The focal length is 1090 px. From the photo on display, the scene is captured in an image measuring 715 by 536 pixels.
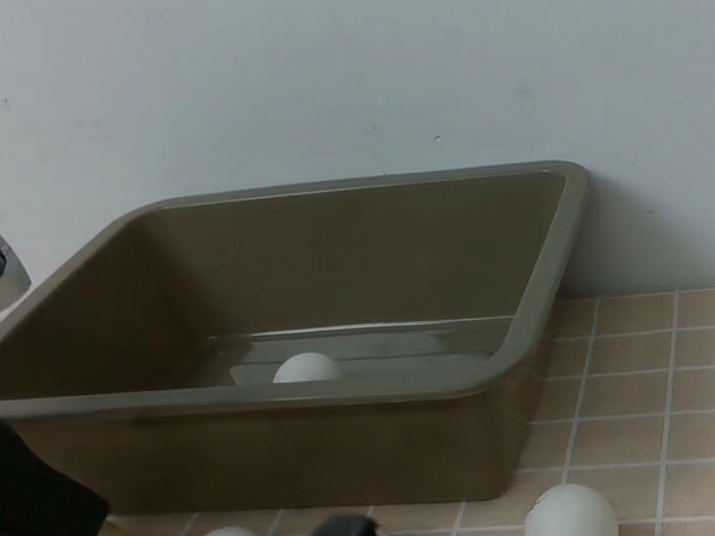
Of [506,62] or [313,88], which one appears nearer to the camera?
[506,62]

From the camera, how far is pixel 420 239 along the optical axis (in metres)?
0.661

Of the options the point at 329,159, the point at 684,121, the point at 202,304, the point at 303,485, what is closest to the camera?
the point at 303,485

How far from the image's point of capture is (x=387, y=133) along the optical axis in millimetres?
660

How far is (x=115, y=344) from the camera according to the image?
674 millimetres

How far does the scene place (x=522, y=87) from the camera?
0.616 m

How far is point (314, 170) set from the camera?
692 mm

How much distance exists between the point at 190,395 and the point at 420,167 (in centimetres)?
22.9

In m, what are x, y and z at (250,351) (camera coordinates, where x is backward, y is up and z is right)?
(-0.713, -0.053, -0.067)

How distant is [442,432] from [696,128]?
0.241 metres

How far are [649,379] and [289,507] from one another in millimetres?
198

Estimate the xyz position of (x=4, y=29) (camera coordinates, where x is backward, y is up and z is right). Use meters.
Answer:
(-0.709, 0.142, -0.207)

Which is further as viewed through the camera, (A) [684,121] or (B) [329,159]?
(B) [329,159]

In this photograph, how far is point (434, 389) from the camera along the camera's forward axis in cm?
45.1

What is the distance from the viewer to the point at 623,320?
0.627m

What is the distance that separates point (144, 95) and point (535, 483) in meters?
0.349

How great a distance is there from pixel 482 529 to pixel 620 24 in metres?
0.276

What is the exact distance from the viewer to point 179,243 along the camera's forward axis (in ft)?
2.355

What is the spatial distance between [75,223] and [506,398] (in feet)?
1.299

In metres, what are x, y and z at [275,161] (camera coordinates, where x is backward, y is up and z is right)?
(-0.697, 0.066, -0.049)

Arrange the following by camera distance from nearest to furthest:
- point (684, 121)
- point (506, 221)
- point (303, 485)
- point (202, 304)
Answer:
point (303, 485) → point (684, 121) → point (506, 221) → point (202, 304)

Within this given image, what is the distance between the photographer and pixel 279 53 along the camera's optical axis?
656 millimetres

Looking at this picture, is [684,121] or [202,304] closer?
[684,121]
